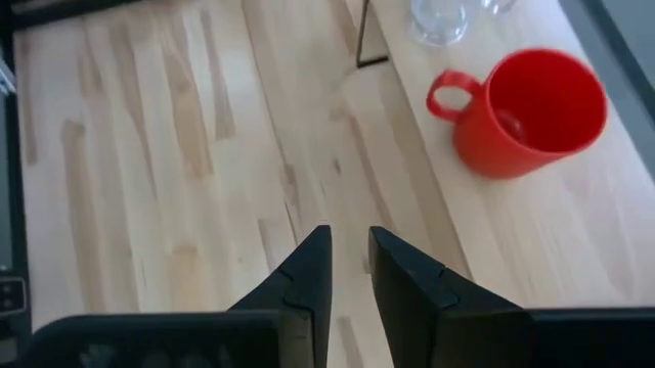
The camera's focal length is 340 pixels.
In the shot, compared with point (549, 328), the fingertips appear higher.
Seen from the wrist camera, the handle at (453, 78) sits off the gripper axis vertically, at 1.6 in up.
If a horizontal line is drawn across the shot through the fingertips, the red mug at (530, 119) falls above it.
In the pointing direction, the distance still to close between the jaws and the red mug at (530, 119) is 8.1 in.
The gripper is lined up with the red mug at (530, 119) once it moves 6.8 in right and 0.2 in up.
